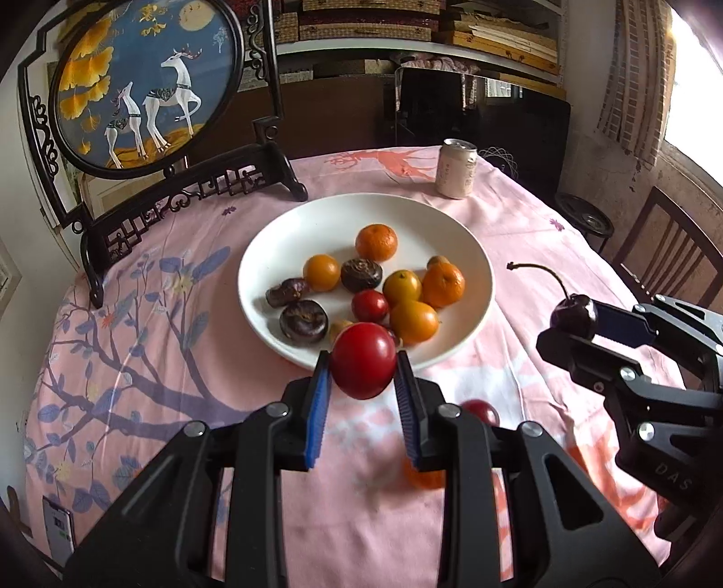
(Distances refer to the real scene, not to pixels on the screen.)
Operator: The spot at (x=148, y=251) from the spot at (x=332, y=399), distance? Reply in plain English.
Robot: The straight-line distance between the spot at (x=148, y=251) and the spot at (x=332, y=399) is 36.5 cm.
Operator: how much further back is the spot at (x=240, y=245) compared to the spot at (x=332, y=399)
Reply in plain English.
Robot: Seen from the camera, the spot at (x=240, y=245) lies further off than the spot at (x=332, y=399) by about 12.7 cm.
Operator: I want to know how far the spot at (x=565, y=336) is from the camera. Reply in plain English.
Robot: The spot at (x=565, y=336) is at a depth of 9.6 cm.
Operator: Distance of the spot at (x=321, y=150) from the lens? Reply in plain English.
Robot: In camera coordinates, the spot at (x=321, y=150) has a depth of 102.4 cm.
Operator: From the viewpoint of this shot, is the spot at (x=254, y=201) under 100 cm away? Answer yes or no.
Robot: Yes
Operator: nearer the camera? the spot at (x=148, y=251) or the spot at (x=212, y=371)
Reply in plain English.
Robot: Of the spot at (x=212, y=371) and the spot at (x=148, y=251), the one nearer the lens is the spot at (x=212, y=371).
